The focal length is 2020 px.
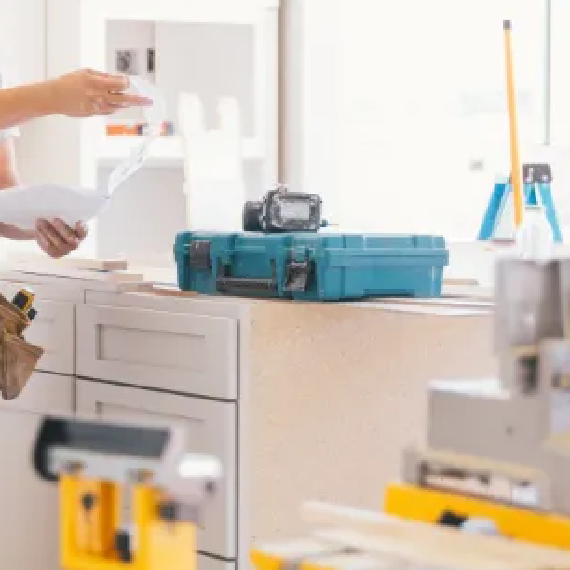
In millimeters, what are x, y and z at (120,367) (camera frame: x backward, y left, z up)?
(-3456, 281, -141)

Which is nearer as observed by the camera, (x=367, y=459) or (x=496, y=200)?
(x=367, y=459)

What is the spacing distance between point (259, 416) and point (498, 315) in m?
1.60

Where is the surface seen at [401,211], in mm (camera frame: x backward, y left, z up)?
(-8065, -463, 293)

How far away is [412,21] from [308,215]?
4.96 meters

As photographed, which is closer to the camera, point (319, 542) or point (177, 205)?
point (319, 542)

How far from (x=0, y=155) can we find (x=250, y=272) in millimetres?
626

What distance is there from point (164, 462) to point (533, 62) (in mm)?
7323

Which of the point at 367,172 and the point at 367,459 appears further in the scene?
the point at 367,172

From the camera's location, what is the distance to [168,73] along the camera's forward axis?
24.3ft

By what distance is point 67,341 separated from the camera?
141 inches

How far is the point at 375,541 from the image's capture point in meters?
1.52

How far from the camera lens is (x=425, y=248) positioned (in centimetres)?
335

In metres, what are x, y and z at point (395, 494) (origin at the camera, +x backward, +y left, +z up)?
(-1.67, -0.09, -0.17)

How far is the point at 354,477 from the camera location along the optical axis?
3231 mm

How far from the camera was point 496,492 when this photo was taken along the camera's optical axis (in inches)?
63.4

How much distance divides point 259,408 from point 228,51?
14.1ft

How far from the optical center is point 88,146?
688cm

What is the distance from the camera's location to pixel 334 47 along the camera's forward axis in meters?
7.26

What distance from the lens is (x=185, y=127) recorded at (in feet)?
15.4

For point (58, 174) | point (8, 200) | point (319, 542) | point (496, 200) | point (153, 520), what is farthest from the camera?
point (58, 174)

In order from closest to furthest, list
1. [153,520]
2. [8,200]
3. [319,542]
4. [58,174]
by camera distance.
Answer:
[153,520]
[319,542]
[8,200]
[58,174]

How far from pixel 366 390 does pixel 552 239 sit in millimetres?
2392
